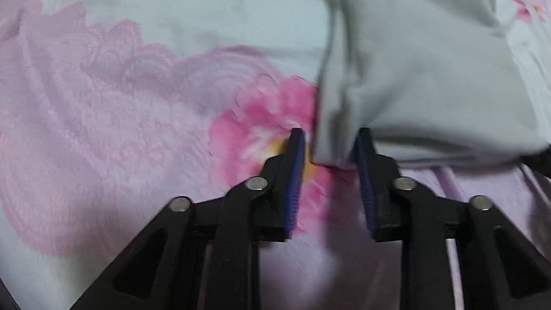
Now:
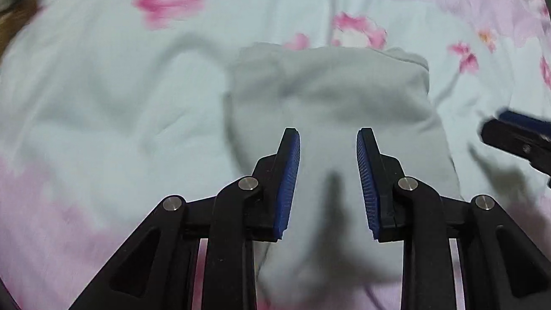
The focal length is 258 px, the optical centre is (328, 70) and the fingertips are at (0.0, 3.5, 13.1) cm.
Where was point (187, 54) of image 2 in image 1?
out of view
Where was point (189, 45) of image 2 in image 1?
out of view
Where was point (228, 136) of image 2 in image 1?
out of view
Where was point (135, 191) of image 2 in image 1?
[224, 14]
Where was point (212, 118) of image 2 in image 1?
out of view
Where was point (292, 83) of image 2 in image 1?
out of view
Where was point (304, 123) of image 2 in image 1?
out of view
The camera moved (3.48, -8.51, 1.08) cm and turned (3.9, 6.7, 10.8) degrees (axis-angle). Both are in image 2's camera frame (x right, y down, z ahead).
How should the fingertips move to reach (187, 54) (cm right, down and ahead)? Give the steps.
In image 1: out of view, so can't triangulate
Depth by eye ≈ 17.9 cm
Right of the camera ≈ -10.9 cm
Down from the camera ≈ -1.2 cm
From the fingertips = (right, down, depth) - fingertips = (-10.9, -1.2, 17.9) - (0.0, 3.5, 13.1) = (-10.9, -4.7, 4.8) cm
Is that point where the fingertips would close? no
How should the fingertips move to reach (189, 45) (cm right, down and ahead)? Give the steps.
In image 1: out of view, so can't triangulate
Depth by eye ≈ 18.1 cm
Right of the camera ≈ -10.9 cm
Down from the camera ≈ -2.0 cm
From the fingertips = (right, down, depth) - fingertips = (-10.9, -2.0, 18.1) - (0.0, 3.5, 13.1) = (-10.9, -5.5, 5.0) cm
Is that point where the fingertips would close? no
